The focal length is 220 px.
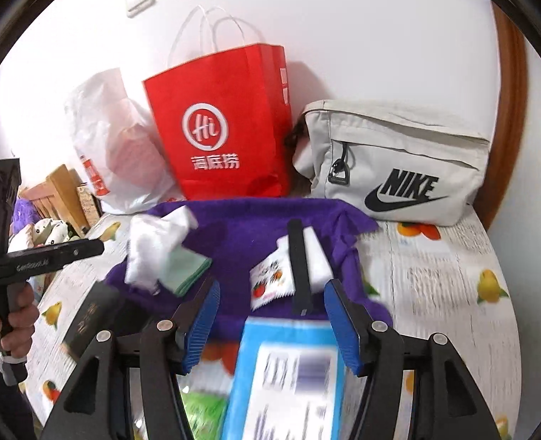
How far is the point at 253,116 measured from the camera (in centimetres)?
29.6

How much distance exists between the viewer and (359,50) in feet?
0.930

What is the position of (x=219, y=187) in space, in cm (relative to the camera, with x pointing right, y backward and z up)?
(-9.6, -40.1, 6.0)

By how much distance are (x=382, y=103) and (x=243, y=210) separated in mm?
326

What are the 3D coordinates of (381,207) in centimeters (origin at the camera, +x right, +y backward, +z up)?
(16.9, -30.4, 2.0)

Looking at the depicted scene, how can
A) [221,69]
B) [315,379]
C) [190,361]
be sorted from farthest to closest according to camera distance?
[221,69] > [315,379] > [190,361]

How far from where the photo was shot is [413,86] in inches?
11.52

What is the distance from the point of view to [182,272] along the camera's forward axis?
281mm

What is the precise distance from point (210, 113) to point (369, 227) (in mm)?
301

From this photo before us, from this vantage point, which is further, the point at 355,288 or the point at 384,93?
the point at 384,93

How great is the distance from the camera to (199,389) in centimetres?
17.5

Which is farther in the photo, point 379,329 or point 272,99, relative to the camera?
point 272,99

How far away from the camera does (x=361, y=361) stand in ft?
0.186

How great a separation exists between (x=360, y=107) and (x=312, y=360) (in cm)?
31.1

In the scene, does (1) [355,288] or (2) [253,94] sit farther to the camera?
(2) [253,94]

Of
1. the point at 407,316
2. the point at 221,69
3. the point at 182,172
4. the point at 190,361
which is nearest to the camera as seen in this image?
the point at 190,361

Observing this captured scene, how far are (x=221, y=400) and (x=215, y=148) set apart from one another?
35.3cm

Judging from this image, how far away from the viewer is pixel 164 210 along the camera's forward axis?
0.384 meters

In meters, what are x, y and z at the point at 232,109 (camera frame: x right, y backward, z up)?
(-0.056, -0.294, 0.165)

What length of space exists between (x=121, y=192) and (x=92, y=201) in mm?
508

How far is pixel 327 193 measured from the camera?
1.100ft

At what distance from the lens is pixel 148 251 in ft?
0.921

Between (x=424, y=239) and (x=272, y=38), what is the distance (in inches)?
17.37
